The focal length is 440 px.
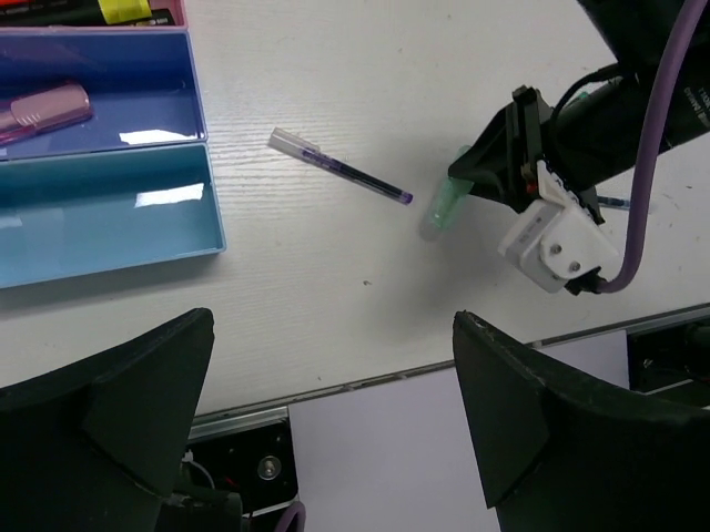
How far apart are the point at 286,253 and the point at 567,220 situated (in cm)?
22.5

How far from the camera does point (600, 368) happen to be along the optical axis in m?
0.496

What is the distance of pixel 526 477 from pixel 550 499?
0.010 m

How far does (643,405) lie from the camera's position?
69 mm

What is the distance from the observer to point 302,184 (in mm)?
385

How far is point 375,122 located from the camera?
40.7 centimetres

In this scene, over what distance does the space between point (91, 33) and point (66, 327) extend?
0.207 meters

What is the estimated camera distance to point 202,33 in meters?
0.358

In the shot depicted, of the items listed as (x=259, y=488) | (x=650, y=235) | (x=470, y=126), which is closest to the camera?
(x=259, y=488)

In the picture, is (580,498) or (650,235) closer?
(580,498)

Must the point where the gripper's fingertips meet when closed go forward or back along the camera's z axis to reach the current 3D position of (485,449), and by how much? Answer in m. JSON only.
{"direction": "back", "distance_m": 0.036}

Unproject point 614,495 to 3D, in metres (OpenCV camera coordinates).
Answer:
(0.038, 0.032, 0.062)

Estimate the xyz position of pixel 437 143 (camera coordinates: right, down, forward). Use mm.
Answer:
(90, -125, 428)

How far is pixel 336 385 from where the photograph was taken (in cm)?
39.7

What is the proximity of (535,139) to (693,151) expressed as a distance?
16.44 inches

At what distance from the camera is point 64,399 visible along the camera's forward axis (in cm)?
7.4

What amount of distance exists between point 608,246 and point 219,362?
29.6 centimetres

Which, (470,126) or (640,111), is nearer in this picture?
(640,111)

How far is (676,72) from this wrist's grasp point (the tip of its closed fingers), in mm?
209

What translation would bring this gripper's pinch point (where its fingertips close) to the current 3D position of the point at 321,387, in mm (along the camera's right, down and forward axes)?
(-18, 89, 243)

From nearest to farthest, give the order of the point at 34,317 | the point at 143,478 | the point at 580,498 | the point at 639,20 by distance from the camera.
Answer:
the point at 580,498 < the point at 143,478 < the point at 639,20 < the point at 34,317

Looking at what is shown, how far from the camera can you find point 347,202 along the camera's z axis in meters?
0.399

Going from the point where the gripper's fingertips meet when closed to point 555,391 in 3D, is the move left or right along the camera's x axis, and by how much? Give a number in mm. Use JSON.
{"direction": "right", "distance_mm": 43}

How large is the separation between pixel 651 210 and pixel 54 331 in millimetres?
635

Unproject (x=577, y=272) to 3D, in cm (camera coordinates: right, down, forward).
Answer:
(13.2, 0.1, 24.8)

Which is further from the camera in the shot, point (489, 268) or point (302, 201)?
point (489, 268)

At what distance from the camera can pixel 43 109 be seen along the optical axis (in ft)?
1.008
